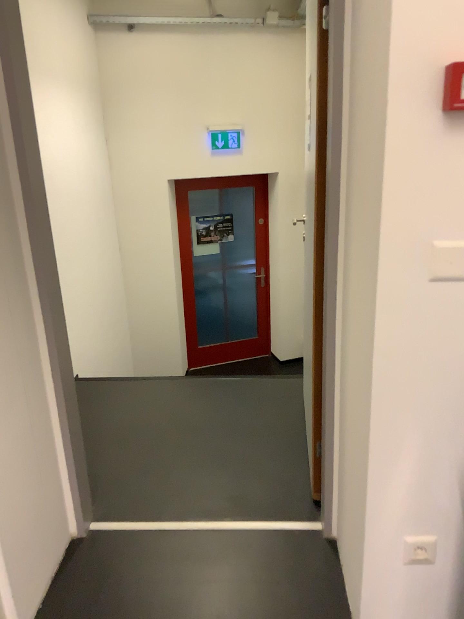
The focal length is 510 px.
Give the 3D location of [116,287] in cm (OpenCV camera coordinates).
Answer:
(-103, -13, 457)

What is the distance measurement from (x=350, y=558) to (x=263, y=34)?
4534 millimetres

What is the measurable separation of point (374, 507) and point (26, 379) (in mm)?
1084

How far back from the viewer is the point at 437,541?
4.38 ft

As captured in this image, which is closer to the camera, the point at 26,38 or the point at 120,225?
the point at 26,38

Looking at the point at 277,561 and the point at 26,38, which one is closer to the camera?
the point at 277,561

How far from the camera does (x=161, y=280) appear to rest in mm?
4930

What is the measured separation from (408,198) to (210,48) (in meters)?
4.08

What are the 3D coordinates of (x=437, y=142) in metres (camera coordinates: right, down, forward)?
(0.42, -0.33, 1.04)

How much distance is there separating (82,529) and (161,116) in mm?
3683

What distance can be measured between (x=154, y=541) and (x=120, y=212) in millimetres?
3371

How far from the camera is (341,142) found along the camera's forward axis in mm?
1482

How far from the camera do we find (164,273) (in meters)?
4.91

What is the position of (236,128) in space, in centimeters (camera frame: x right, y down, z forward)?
(6, -166, 485)

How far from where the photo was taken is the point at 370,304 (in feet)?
3.99

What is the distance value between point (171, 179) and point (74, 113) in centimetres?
124

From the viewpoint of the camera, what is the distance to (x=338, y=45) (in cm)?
147

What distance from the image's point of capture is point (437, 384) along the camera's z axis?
3.93 feet

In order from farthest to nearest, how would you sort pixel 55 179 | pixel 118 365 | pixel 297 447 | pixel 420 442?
pixel 118 365, pixel 55 179, pixel 297 447, pixel 420 442

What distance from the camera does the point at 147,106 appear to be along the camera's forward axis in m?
4.53

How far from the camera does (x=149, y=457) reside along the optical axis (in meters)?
2.41

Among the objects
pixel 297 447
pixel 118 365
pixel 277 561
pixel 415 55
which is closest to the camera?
pixel 415 55

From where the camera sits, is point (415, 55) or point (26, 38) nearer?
point (415, 55)
